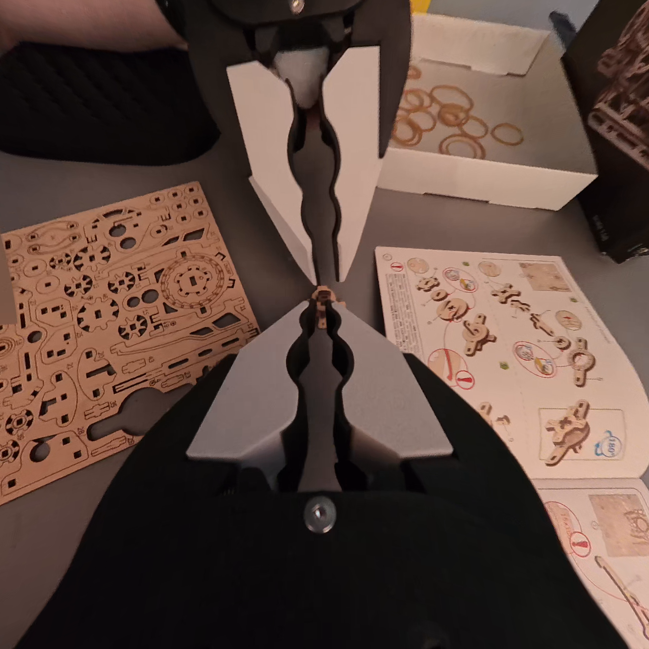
Relative to the camera, point <361, 486> sits at a depth of 14 cm.
Relative to the camera, the wooden sheet at <105, 316> sits at a depth of 17 cm.
Relative to the camera, the booklet at <509, 351> sits at a depth of 16 cm.
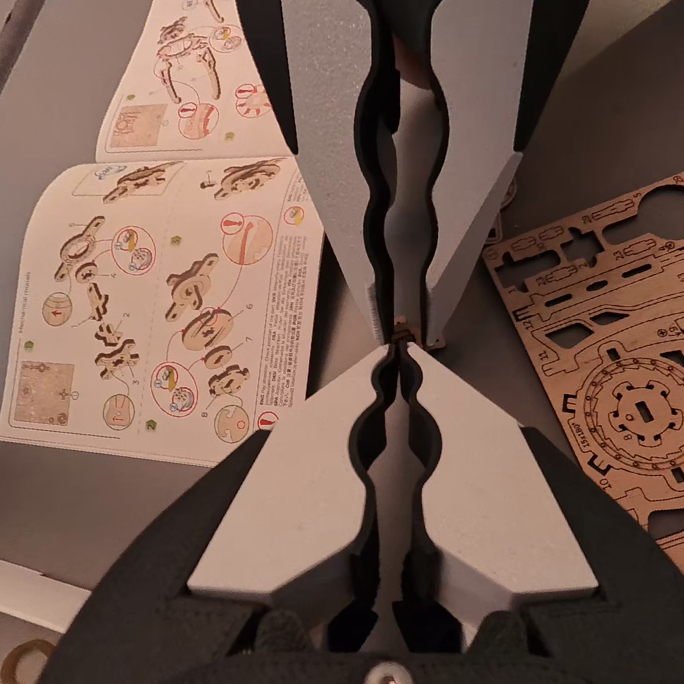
Relative to the camera, the leaflet at <155, 307> sits at a depth of 20 cm.
Relative to the camera, the bench at <553, 130> sits at a depth of 19 cm.
Relative to the camera, point <160, 75> sits at a depth of 27 cm.
